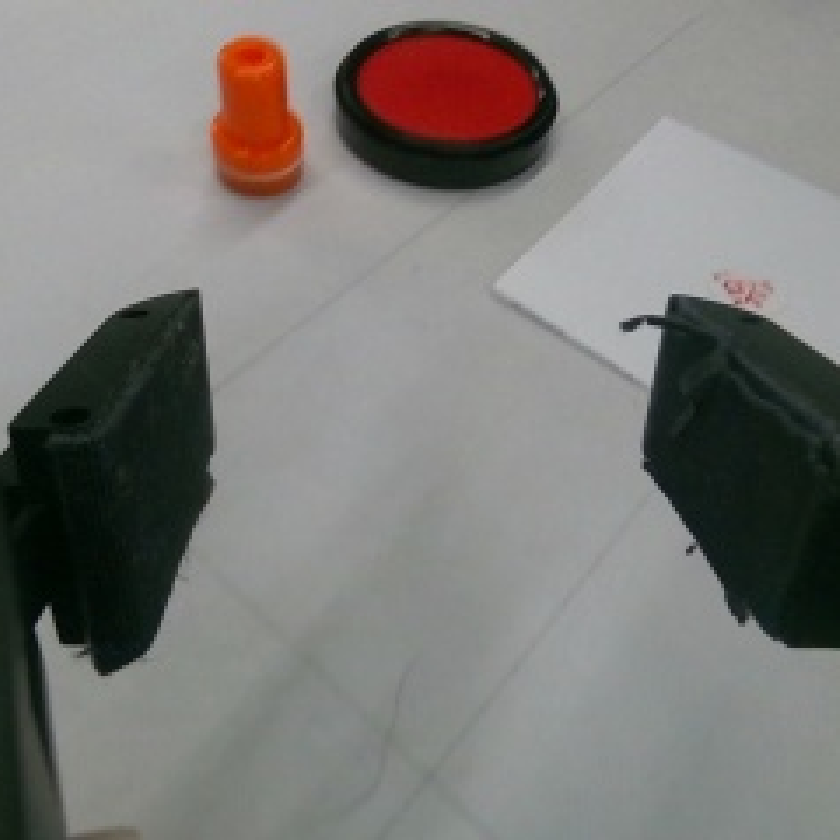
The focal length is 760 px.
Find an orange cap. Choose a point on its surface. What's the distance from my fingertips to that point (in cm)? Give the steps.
Where the fingertips would meet: pixel (415, 387), depth ~ 10.8 cm
Orange cap: pixel (253, 127), depth ~ 20.4 cm
Ahead = object depth - fingertip depth = 20.4 - 10.8 = 9.6 cm
Right of the fingertips ~ -3.9 cm
Down from the fingertips ~ -7.4 cm
Distance = sqrt(ahead**2 + right**2 + down**2) = sqrt(9.6**2 + (-3.9)**2 + (-7.4)**2) = 12.7 cm
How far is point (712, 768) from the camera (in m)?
0.139
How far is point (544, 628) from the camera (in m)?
0.152
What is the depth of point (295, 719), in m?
0.140
